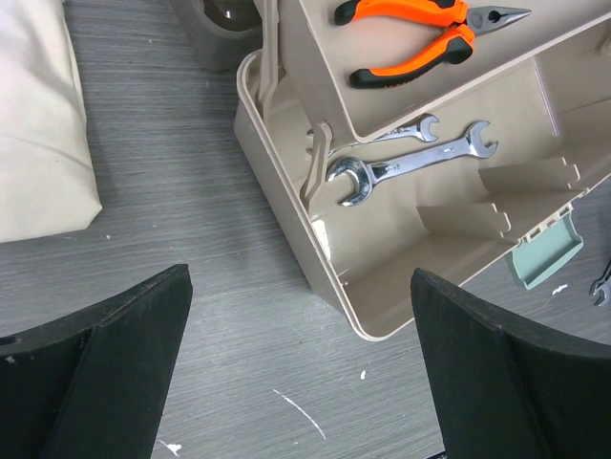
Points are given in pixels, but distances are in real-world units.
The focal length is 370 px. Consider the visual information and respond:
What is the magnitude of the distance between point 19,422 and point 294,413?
33.2cm

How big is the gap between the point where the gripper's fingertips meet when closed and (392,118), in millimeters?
142

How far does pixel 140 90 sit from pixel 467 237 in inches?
12.62

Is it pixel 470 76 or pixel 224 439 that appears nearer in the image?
pixel 470 76

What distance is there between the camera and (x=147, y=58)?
1.018 feet

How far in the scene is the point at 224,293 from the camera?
33.5 centimetres

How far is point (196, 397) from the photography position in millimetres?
326

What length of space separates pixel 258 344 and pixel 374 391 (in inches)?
5.53

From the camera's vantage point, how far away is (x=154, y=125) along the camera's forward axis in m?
0.313

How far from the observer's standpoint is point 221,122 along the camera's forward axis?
1.094 ft

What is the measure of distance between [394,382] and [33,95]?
409 mm

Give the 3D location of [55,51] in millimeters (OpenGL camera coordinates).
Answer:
(-183, 132, -271)

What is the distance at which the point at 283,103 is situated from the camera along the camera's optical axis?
352 mm

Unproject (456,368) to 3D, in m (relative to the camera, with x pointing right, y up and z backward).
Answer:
(0.043, -0.039, -0.105)

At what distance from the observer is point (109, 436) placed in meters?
0.088

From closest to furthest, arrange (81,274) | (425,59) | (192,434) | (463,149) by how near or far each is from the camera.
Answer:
1. (425,59)
2. (81,274)
3. (192,434)
4. (463,149)

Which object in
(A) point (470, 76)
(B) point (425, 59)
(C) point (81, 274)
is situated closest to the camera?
(B) point (425, 59)

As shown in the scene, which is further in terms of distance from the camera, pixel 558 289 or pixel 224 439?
pixel 558 289

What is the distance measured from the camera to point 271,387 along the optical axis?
35.1 cm

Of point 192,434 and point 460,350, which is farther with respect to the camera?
point 192,434

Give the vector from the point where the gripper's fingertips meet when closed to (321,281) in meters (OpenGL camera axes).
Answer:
(0.014, -0.022, -0.138)

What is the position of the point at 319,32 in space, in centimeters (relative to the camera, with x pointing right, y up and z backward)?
(0.8, 12.2, -22.9)

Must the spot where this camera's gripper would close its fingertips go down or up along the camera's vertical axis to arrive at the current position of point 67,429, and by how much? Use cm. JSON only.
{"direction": "down", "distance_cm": 2.2}

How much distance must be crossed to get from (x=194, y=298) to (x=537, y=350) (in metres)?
0.294

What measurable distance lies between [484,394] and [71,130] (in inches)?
11.77

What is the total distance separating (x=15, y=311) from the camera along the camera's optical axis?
27.7cm

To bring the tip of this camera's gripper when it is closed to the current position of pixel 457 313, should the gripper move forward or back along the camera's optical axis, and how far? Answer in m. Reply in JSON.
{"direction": "back", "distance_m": 0.046}
